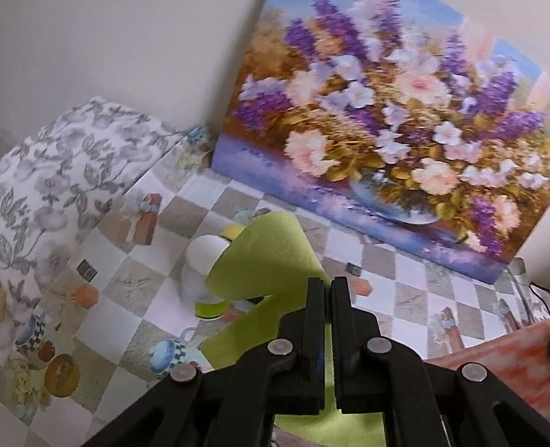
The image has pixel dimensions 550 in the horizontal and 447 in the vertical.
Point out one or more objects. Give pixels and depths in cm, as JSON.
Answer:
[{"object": "flower painting", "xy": [399, 119], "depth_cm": 40.9}, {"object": "lime green cloth", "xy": [269, 259], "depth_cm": 15.5}]

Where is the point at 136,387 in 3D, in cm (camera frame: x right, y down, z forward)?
(-15.5, 17.5, 27.4)

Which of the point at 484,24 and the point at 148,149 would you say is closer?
the point at 484,24

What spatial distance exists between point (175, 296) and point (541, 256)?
0.755m

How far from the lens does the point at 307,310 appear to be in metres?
0.100

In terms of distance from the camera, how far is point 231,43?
467 millimetres

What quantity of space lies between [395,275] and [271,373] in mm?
438

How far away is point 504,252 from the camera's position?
461 mm

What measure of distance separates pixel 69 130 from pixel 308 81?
481mm

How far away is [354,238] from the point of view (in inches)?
19.73

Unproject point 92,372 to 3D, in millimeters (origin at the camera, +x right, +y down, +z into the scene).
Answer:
(-206, 162, 267)

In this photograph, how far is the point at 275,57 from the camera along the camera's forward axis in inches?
16.22

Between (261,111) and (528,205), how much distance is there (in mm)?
492

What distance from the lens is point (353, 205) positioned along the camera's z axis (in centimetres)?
49.5

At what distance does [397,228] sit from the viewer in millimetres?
494

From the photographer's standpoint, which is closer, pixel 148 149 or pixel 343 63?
pixel 343 63

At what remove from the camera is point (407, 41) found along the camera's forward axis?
350 millimetres

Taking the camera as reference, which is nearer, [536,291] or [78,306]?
[78,306]
